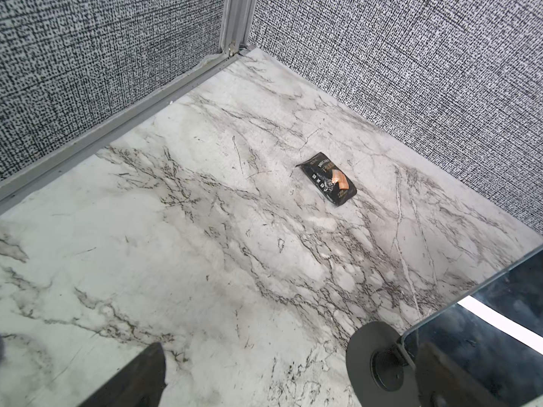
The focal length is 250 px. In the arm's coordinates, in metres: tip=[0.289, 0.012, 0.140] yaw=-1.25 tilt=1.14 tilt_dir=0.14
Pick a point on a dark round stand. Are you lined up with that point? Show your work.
Dark round stand: pixel (380, 372)
Spot straight below the gripper: (222, 381)
Gap right in the image ≈ 0.145 m
Gap up in the image ≈ 0.011 m
Image right, in the arm's axes = (cos(yaw), sin(yaw)) = (cos(-1.25), sin(-1.25)) = (0.315, -0.949)
Image up, in the arm's axes = (-sin(yaw), cos(yaw)) = (0.949, 0.315)
Move = gap right × image right + gap up × image up = 0.145 × (0.315, -0.949) + 0.011 × (0.949, 0.315) = (0.056, -0.134) m
New position = tip + move = (0.289, 0.012) + (0.056, -0.134) = (0.345, -0.122) m
Distance to move = √(0.056² + (-0.134)²) = 0.145 m
Lined up (within 0.02 m)? 0.145 ≥ 0.02, so no
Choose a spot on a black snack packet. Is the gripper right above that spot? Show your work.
Black snack packet: pixel (337, 188)
Spot straight below the gripper: (222, 381)
Gap right in the image ≈ 0.114 m
Gap up in the image ≈ 0.199 m
Image right, in the arm's axes = (cos(yaw), sin(yaw)) = (cos(-1.25), sin(-1.25)) = (0.315, -0.949)
Image up, in the arm's axes = (-sin(yaw), cos(yaw)) = (0.949, 0.315)
Move = gap right × image right + gap up × image up = 0.114 × (0.315, -0.949) + 0.199 × (0.949, 0.315) = (0.225, -0.046) m
New position = tip + move = (0.289, 0.012) + (0.225, -0.046) = (0.514, -0.034) m
Distance to move = √(0.225² + (-0.046)²) = 0.230 m
Lined up (within 0.02 m)? 0.230 ≥ 0.02, so no
